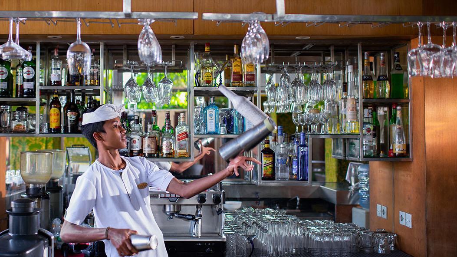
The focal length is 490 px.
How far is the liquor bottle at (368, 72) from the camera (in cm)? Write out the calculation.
Opposite edges: (367, 52), (368, 98)
Actual size ≈ 36.4 cm
Size in the image = √((368 - 367)² + (98 - 52)²) = 46 px
Distance from the camera = focal length × actual size / size in the image = 490 × 36.4 / 46 = 387.7 cm
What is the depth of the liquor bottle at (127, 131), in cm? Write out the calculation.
Opposite edges: (125, 112), (124, 156)
Actual size ≈ 35.2 cm
Size in the image = √((125 - 124)² + (156 - 112)²) = 44 px
Distance from the camera = focal length × actual size / size in the image = 490 × 35.2 / 44 = 392.0 cm
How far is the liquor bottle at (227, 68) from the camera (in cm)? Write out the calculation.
Opposite edges: (227, 54), (226, 85)
Actual size ≈ 24.7 cm
Size in the image = √((227 - 226)² + (85 - 54)²) = 31 px
Distance from the camera = focal length × actual size / size in the image = 490 × 24.7 / 31 = 390.4 cm
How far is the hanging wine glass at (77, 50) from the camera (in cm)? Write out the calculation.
Opposite edges: (79, 18), (79, 75)
Actual size ≈ 26.2 cm
Size in the image = 75 - 18 = 57 px
Distance from the camera = focal length × actual size / size in the image = 490 × 26.2 / 57 = 225.2 cm
